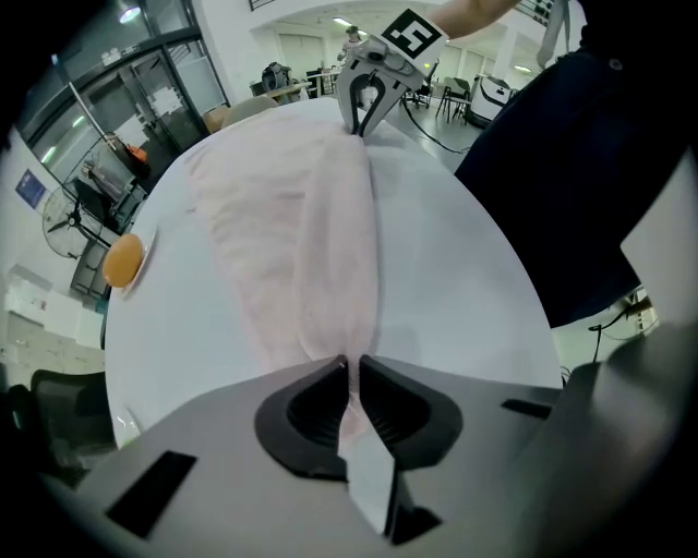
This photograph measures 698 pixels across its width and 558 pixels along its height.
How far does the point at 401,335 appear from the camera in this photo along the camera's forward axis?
0.115 m

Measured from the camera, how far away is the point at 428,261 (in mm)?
137

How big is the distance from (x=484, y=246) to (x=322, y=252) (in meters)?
0.163

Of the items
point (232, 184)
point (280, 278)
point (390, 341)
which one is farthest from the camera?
point (232, 184)

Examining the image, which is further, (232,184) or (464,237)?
(232,184)

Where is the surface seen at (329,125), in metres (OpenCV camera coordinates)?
(-0.039, -0.298, 0.252)

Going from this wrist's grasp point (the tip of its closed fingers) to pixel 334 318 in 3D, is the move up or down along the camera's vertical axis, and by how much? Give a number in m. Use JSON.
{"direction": "up", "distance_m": 0.022}

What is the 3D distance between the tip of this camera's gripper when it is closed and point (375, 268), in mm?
67

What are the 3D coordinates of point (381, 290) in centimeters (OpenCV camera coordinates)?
(2.5, 1.0, 12.9)

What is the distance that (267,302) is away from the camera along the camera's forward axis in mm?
130

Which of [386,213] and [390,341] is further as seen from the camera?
[386,213]

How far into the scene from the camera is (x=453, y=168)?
4.445 ft

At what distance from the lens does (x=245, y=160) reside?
0.758 ft

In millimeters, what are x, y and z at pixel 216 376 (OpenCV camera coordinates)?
(-116, 86, 107)

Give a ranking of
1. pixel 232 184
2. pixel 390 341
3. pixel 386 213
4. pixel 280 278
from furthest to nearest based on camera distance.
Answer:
pixel 232 184 > pixel 386 213 > pixel 280 278 > pixel 390 341

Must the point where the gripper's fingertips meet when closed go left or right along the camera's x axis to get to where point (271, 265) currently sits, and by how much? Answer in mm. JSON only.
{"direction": "left", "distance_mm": 81}

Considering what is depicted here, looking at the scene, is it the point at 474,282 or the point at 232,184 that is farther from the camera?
the point at 232,184

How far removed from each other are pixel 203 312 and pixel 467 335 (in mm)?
240

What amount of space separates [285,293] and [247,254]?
65 millimetres

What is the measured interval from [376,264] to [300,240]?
0.239 feet

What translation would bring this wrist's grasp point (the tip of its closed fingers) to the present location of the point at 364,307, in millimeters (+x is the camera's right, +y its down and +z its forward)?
(4, -30, 19)

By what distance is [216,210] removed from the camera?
18.4 centimetres

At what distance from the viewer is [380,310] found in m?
0.123

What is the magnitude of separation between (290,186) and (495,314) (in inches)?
10.20

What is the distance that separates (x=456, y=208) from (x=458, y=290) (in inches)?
4.00

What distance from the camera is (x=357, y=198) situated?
0.503 ft

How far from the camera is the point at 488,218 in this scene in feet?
0.509
